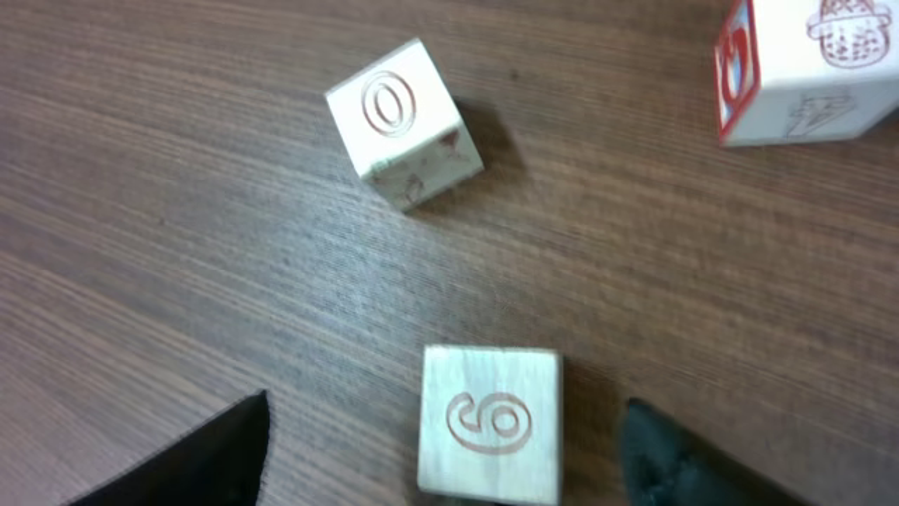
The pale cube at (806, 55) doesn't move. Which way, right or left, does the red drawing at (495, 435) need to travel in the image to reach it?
right
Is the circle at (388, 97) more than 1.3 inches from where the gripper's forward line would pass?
Yes.
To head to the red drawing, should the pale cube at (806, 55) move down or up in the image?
down
